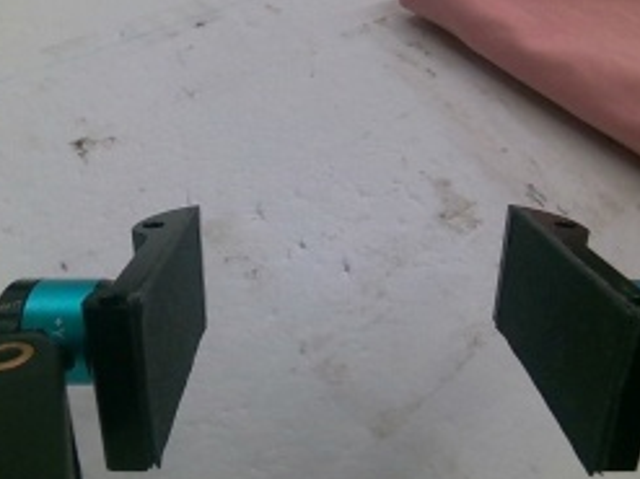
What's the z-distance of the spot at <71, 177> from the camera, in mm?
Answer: 160
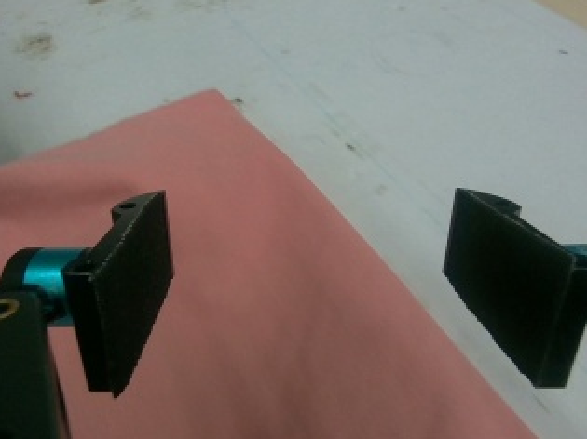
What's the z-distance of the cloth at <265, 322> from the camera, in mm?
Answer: 166
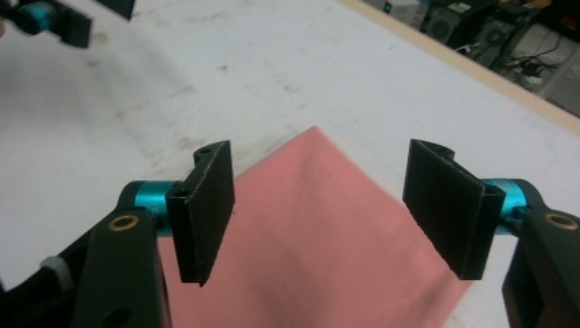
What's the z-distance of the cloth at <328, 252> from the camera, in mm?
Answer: 195
